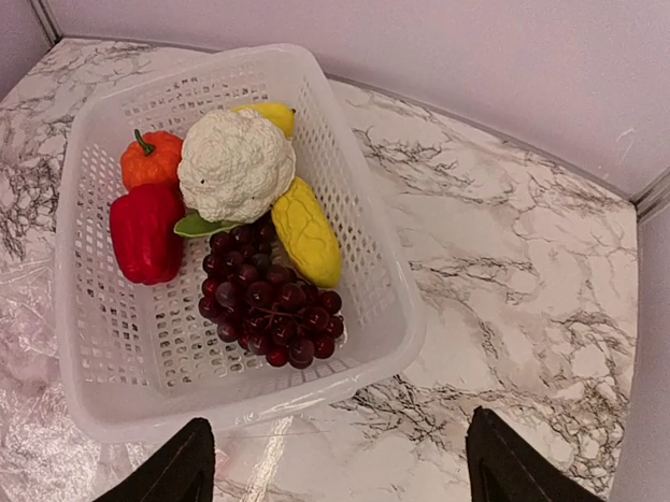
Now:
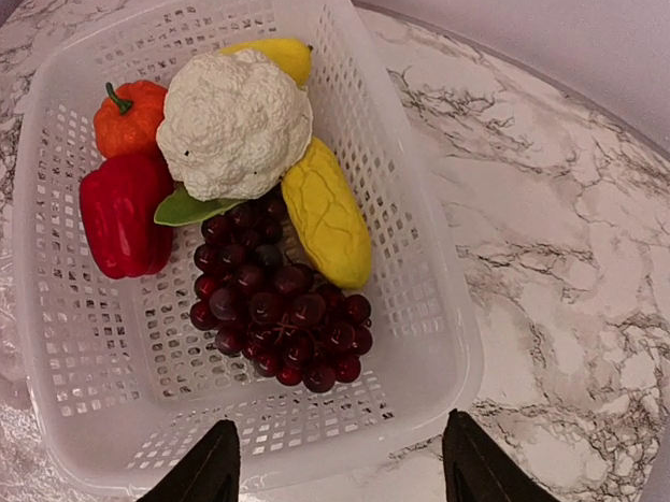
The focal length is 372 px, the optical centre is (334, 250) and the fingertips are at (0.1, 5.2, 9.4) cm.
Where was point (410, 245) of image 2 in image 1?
[372, 259]
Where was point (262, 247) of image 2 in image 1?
[257, 255]
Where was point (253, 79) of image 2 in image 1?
[253, 128]
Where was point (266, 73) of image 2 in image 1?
[262, 125]
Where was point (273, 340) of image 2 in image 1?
[264, 325]
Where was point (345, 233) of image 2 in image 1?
[320, 241]
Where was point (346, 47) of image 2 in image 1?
[320, 108]
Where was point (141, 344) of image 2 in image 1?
[151, 342]
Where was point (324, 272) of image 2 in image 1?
[304, 272]
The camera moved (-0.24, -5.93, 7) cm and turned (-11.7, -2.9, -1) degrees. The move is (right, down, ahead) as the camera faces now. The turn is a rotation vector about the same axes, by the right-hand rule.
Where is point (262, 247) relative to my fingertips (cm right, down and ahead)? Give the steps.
In image 1: (257, 255)
Lens distortion: small
Corrected for the turn = (257, 255) rotated by (11.7, 2.9, 1) degrees = (276, 177)
Parallax in y = 177 - 247 = -70 px
Pixels from centre = 177 - 250 = -73 px
Depth = (focal length * move down - pixels from centre * move ahead) / parallax = (372 * (-5.93) - (-73) * 7) / (-70) = (-2205.96 - (-511)) / (-70) = -1694.96 / (-70) = 24.2 cm
Right of the camera = (x - centre x) * depth / focal length = (262 - 334) * 24.2 / 372 = -4.7 cm
Down from the camera = (y - centre y) * depth / focal length = (247 - 250) * 24.2 / 372 = -0.2 cm
Offset = (right, down, depth) - fingertips = (-4.7, -0.2, 24.2) - (0.1, 5.2, 9.4) = (-4.8, -5.4, 14.8) cm
Is that point where the fingertips would close? no
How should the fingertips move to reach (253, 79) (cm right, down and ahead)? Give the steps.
In image 1: (253, 128)
Lens distortion: too large to triangulate
Depth by eye ≈ 20.5 cm
Right of the camera ≈ -4.9 cm
Down from the camera ≈ -10.4 cm
Offset = (right, down, depth) - fingertips = (-4.9, -10.4, 20.5) - (0.1, 5.2, 9.4) = (-5.0, -15.6, 11.1) cm
Is that point where the fingertips would close? no
